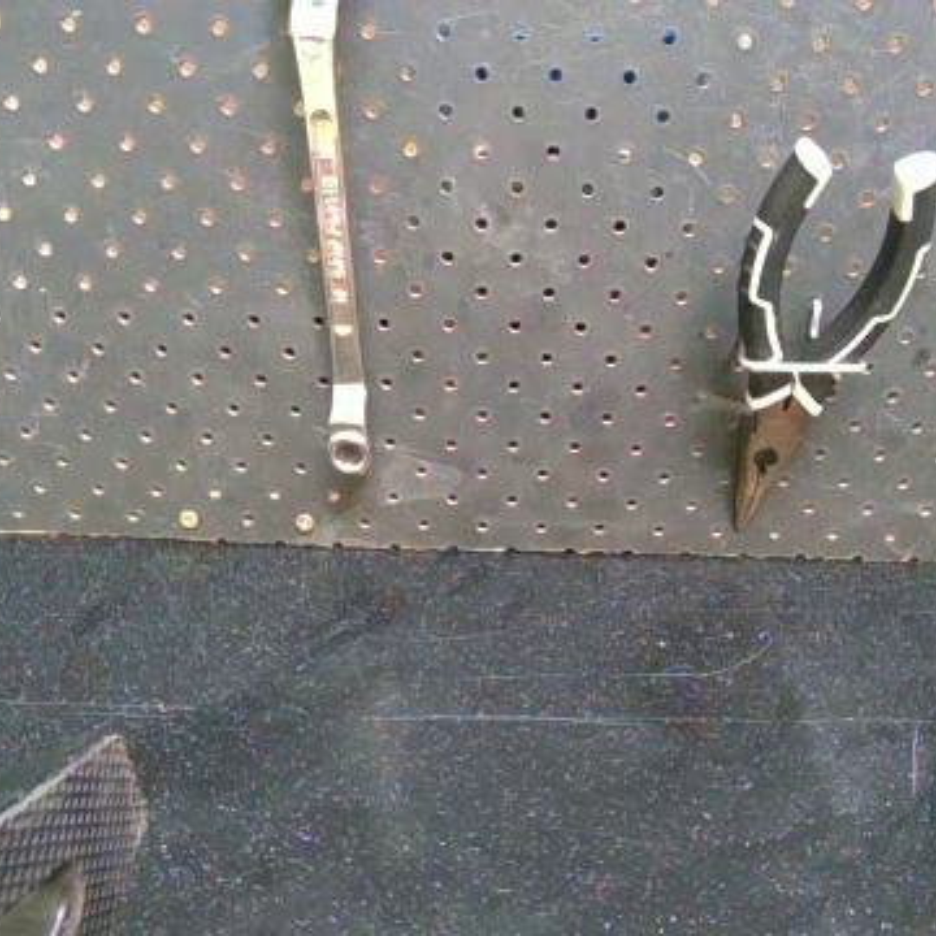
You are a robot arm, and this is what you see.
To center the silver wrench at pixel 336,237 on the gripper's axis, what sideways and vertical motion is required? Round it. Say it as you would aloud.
left by eight centimetres, up by one centimetre
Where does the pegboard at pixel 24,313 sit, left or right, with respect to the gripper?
left
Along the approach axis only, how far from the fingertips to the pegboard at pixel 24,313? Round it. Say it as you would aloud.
twenty-four centimetres
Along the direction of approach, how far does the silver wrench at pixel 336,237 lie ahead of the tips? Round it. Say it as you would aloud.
twenty-four centimetres
